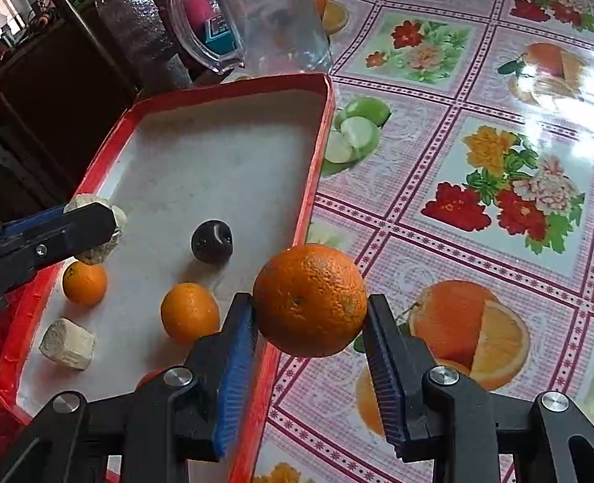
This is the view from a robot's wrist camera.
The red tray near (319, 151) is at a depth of 22.9 centimeters.
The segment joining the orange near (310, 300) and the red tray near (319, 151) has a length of 14.3 centimeters.
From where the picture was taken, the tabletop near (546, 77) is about 23.9 centimeters away.
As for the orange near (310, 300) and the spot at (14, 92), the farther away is the spot at (14, 92).
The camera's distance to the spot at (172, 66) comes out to 52.5 centimeters.
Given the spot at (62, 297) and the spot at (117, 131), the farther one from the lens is the spot at (117, 131).
